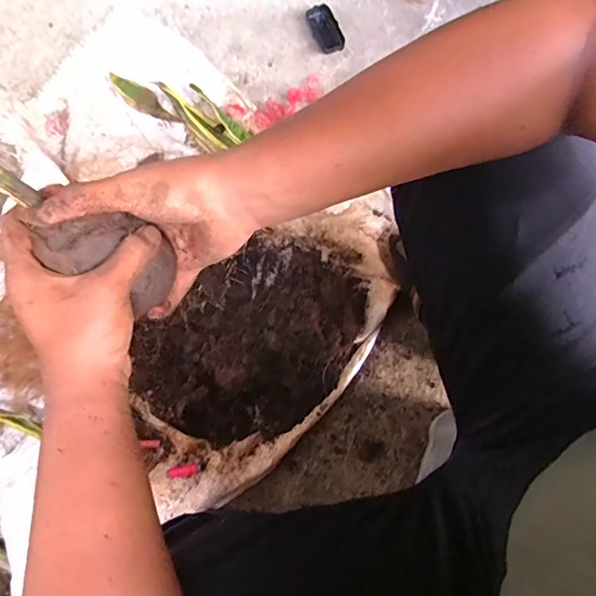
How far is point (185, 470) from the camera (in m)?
0.766
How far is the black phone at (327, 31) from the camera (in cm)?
97.1
